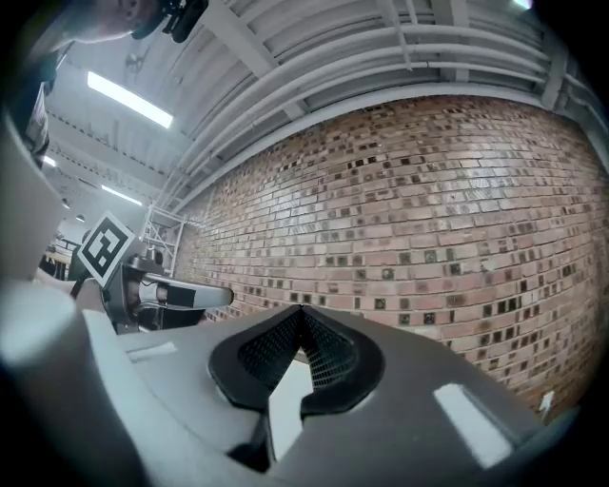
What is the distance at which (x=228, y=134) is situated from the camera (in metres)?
1.32

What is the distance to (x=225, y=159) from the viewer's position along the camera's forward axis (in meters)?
2.12

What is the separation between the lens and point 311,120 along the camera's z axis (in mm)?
1095

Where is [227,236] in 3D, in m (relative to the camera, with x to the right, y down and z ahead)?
(-0.666, -0.016, 1.193)

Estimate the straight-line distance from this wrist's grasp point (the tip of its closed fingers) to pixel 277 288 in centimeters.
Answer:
71.9

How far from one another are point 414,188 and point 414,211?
0.390 ft

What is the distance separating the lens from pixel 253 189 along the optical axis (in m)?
1.19

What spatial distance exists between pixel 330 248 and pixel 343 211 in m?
0.20

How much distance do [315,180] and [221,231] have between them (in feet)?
3.31

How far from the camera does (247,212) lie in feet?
3.69

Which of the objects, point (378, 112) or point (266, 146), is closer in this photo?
point (378, 112)

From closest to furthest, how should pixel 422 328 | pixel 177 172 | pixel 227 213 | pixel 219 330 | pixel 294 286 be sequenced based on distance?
pixel 219 330 → pixel 422 328 → pixel 294 286 → pixel 227 213 → pixel 177 172

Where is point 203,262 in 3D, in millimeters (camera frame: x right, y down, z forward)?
(-1057, 254, 1336)

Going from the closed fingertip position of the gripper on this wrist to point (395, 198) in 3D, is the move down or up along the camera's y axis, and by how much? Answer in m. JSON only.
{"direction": "up", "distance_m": 0.238}

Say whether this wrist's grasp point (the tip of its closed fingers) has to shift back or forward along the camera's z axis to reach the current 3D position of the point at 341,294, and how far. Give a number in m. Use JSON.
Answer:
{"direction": "forward", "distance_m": 0.490}

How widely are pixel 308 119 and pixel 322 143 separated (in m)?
0.47

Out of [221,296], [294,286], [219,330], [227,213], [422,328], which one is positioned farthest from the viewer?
[227,213]

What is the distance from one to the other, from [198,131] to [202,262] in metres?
1.93

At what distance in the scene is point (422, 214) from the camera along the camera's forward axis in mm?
508

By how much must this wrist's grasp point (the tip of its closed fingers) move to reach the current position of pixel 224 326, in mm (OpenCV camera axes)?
(-32, -8, -46)

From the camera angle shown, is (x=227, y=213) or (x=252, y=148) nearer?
(x=227, y=213)

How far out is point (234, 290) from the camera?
3.136ft

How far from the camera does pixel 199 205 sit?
1.92 meters

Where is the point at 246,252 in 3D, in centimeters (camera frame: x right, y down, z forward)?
(-40.2, 10.4, 99.2)

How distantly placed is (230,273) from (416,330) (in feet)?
3.85

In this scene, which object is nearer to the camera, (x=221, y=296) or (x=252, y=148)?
(x=221, y=296)

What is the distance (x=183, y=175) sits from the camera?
6.350 ft
